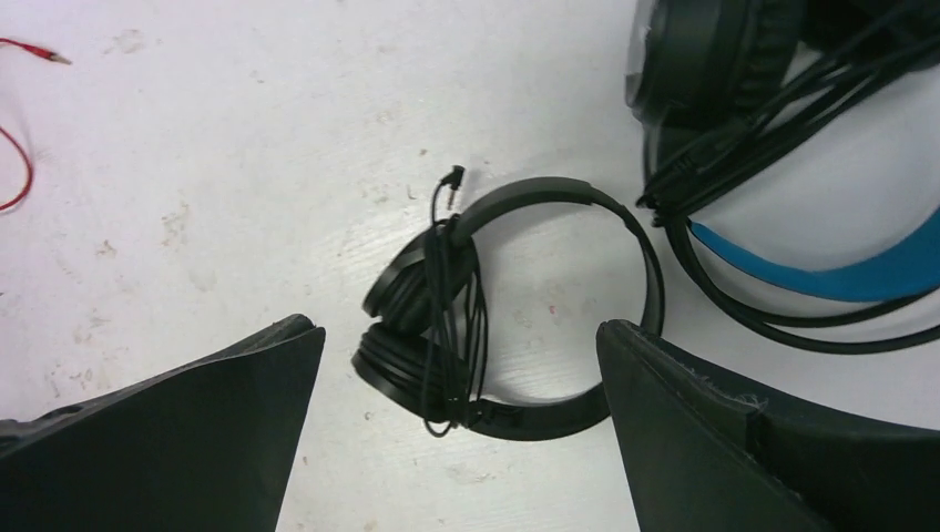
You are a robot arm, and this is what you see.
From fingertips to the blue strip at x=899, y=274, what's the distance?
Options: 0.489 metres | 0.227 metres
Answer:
0.227 metres
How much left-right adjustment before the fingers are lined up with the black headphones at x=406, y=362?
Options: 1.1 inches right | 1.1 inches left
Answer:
1.1 inches left
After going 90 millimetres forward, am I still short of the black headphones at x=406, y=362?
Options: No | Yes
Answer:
No
